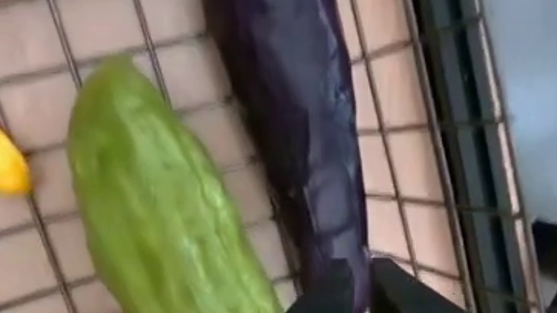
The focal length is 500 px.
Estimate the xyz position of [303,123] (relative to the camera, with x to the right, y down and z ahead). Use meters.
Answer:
(0.008, -0.011, 0.167)

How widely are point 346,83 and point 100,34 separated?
0.091 metres

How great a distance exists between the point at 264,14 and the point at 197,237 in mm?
72

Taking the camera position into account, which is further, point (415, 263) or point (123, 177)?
point (415, 263)

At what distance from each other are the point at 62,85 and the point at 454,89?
0.150 meters

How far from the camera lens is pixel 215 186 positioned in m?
0.158

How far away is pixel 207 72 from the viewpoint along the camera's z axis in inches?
7.77

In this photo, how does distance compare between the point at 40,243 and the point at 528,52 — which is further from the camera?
the point at 528,52

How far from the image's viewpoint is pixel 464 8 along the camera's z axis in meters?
0.201

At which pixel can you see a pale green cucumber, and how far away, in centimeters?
(160,218), 15.1 centimeters

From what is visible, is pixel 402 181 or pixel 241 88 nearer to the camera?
pixel 241 88

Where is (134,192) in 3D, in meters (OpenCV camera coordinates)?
(-0.043, 0.011, 0.150)

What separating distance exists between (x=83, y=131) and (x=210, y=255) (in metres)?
0.053

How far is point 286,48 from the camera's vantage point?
0.164 m

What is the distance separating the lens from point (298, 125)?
6.60 inches

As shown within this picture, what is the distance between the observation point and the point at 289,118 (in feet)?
0.549

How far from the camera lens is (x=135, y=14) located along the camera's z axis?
19.1 cm

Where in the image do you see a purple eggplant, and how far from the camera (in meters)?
[281,80], 0.165 meters

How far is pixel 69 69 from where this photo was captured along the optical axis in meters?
0.188
